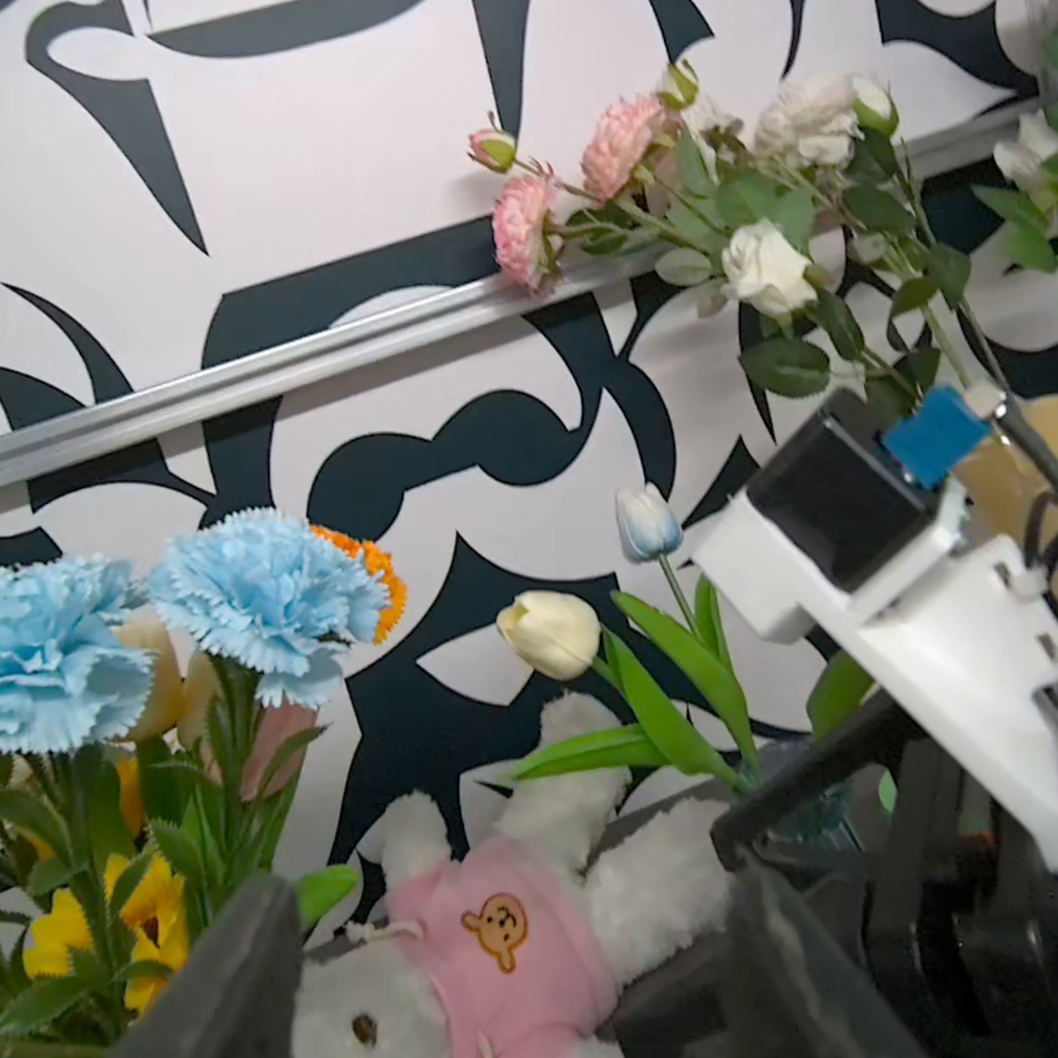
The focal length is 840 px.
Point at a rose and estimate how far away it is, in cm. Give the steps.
Pixel: (762, 260)
Edge pixels: (733, 238), (804, 308)
Size in pixels = √((804 - 733)² + (308 - 238)²) = 100 px
Physical size ≈ 5.8 cm
Depth = focal length · physical size / size in pixels = 840 · 5.8 / 100 = 48.7 cm
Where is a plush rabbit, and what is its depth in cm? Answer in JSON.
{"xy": [444, 1021], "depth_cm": 44.1}
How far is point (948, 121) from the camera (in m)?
0.71
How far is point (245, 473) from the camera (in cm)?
61.5
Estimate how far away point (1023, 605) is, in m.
0.18
